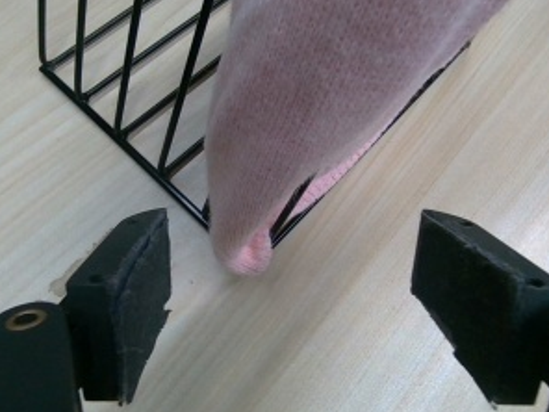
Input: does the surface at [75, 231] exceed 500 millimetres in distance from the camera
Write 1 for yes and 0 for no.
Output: 0
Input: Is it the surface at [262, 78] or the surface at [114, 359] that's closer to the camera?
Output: The surface at [114, 359].
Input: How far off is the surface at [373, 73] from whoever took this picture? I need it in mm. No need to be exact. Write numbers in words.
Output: Eighty millimetres.
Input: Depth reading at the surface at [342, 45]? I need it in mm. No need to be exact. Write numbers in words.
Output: Seventy-seven millimetres.
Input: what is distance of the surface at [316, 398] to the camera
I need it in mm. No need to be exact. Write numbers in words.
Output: One hundred seventy-four millimetres.
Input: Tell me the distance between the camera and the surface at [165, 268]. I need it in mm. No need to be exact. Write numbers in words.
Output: Ninety-eight millimetres.
